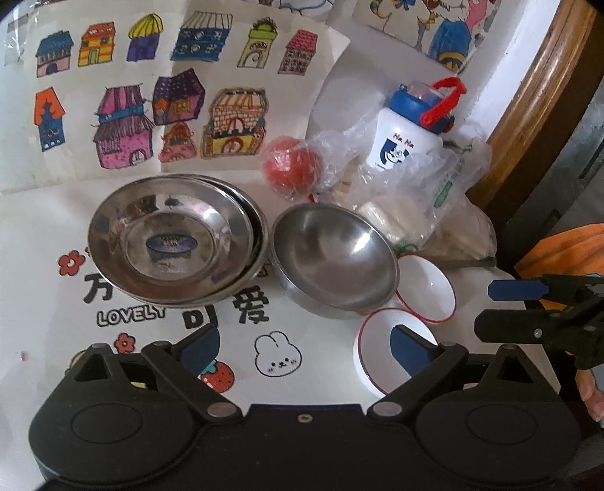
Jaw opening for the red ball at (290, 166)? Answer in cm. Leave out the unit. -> 7
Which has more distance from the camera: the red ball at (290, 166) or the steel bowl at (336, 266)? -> red ball
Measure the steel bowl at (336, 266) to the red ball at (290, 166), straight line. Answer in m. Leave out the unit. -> 0.14
